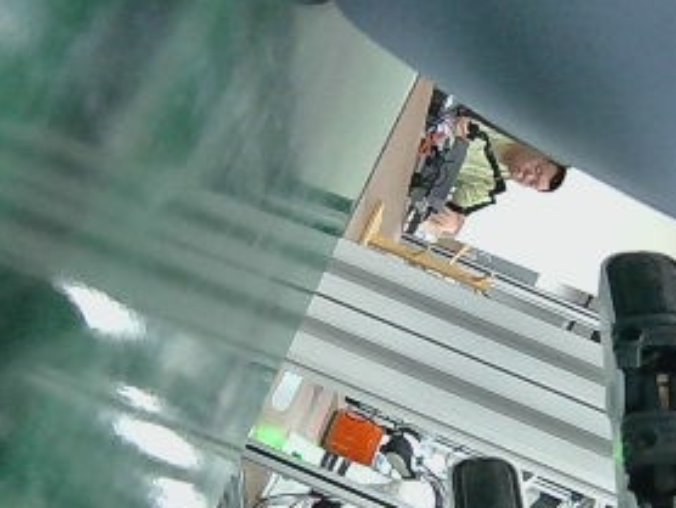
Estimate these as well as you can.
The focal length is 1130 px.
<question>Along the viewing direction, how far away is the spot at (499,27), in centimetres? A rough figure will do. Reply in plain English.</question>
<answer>The estimated depth of the spot at (499,27) from the camera is 18 cm.</answer>
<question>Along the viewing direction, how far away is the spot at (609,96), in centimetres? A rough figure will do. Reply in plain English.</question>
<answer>The estimated depth of the spot at (609,96) from the camera is 18 cm.</answer>
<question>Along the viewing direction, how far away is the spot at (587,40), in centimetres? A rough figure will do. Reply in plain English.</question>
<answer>The estimated depth of the spot at (587,40) from the camera is 17 cm.</answer>
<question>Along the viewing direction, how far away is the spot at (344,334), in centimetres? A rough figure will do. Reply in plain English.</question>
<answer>The estimated depth of the spot at (344,334) from the camera is 50 cm.</answer>
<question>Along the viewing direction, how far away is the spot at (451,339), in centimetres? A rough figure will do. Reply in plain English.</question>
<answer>The estimated depth of the spot at (451,339) from the camera is 50 cm.</answer>
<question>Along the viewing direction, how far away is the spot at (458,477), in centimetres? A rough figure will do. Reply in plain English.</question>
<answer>The estimated depth of the spot at (458,477) from the camera is 27 cm.</answer>
